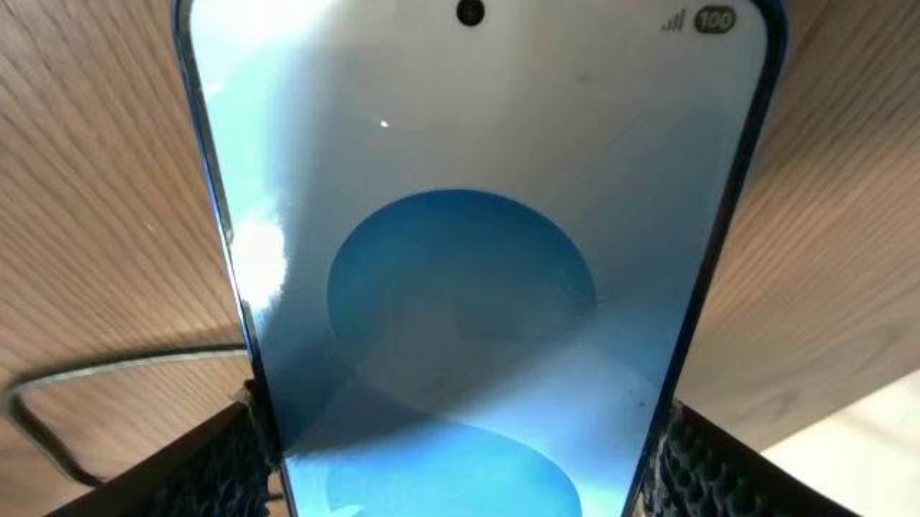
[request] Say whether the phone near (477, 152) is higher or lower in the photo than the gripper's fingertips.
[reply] higher
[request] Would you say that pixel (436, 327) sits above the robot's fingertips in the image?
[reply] yes
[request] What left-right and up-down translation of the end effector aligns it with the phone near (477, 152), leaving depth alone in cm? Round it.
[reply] right: 0, up: 6
